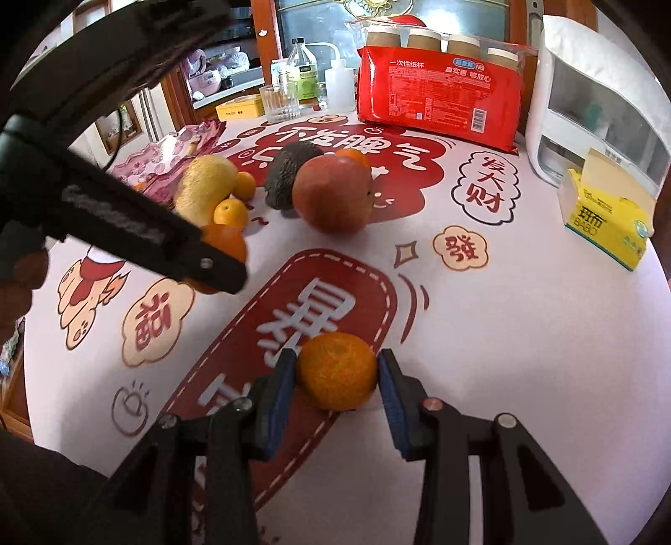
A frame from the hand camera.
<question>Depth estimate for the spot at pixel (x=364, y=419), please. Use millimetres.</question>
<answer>around 127 mm</answer>
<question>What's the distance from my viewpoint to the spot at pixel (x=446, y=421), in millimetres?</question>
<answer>around 67 mm</answer>
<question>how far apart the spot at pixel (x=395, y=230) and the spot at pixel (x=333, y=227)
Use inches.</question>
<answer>around 2.4 in</answer>
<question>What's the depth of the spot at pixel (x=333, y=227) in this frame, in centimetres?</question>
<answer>around 18.3 cm</answer>
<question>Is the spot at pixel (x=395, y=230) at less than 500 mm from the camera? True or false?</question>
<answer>true</answer>
